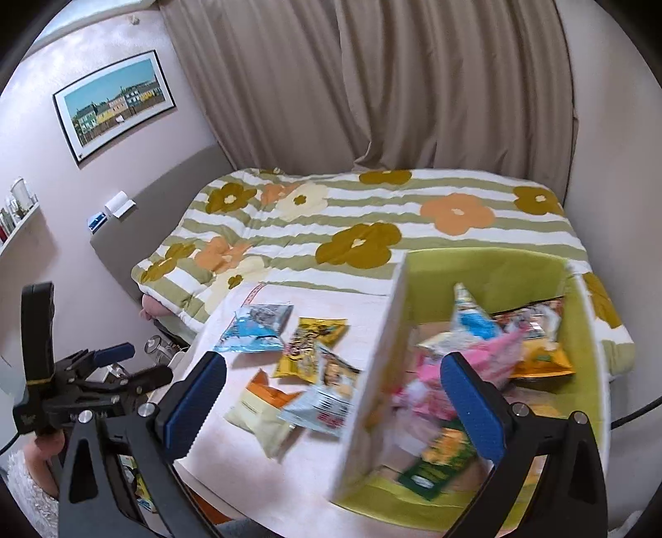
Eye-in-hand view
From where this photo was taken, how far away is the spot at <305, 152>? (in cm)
149.6 centimeters
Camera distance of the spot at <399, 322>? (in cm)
30.1 centimeters
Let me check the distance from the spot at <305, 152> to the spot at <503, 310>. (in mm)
1535 millimeters
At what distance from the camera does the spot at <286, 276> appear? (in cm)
82.6 centimeters
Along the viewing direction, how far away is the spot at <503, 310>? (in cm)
32.7 centimeters
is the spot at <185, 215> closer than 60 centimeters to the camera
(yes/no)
no
